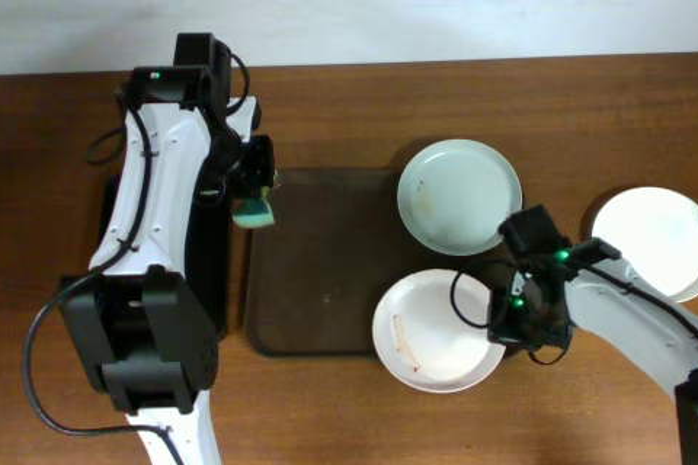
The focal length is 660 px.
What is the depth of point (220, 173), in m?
0.75
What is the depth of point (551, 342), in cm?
80.4
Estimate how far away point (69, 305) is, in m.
0.50
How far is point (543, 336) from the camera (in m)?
0.79
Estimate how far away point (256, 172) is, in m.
0.79
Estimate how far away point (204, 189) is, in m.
0.79
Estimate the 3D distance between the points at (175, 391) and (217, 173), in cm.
29.2
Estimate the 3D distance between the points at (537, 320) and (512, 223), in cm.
11.4
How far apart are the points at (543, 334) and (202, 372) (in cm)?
40.4
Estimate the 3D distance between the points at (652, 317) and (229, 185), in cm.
49.8
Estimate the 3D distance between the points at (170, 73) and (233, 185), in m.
0.18
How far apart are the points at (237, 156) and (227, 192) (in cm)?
6.1
